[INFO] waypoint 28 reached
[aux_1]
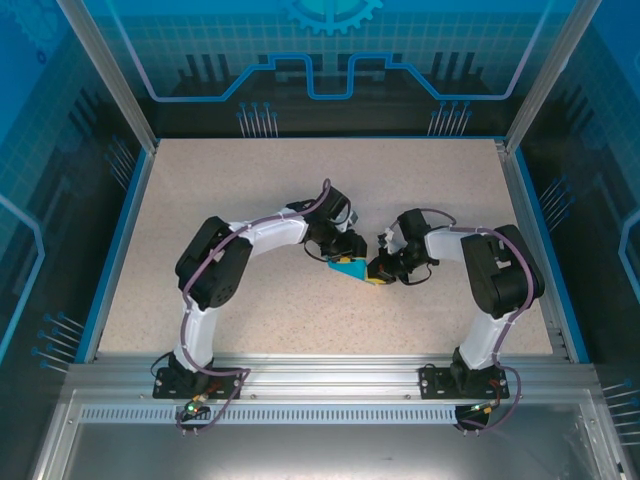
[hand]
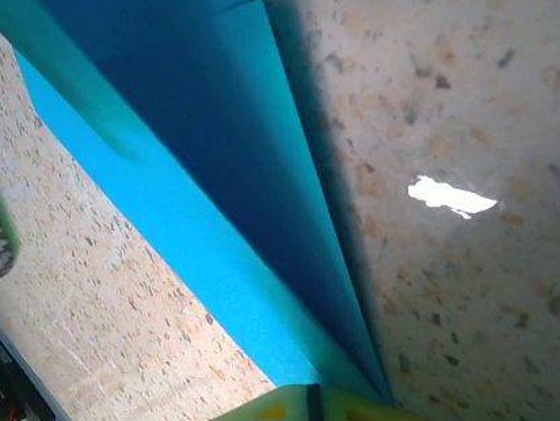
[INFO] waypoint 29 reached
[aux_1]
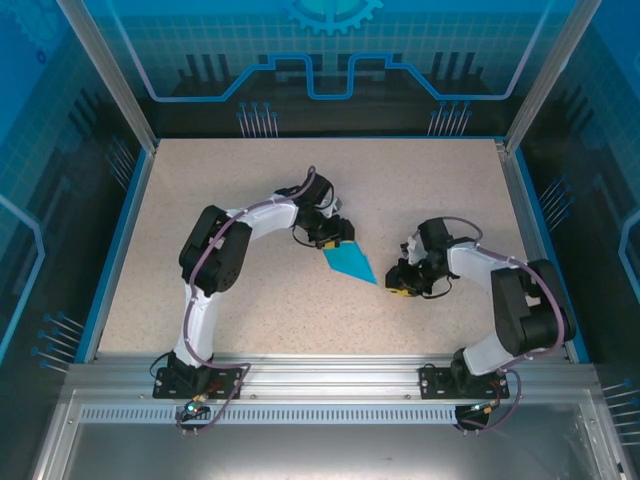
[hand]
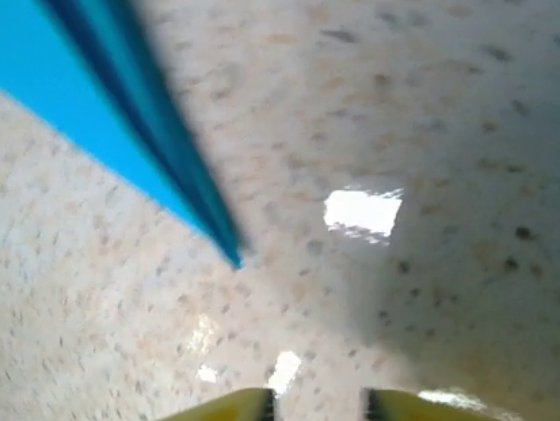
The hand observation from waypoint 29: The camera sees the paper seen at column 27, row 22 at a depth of 13 cm.
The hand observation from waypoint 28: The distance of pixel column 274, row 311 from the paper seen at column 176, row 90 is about 4 cm.
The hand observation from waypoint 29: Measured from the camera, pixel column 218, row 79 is 10 cm away.
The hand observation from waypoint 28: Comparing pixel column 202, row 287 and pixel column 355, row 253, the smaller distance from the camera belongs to pixel column 355, row 253.
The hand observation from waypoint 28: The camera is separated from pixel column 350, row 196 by 7 cm.
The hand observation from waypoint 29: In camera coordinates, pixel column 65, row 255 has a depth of 17 cm.
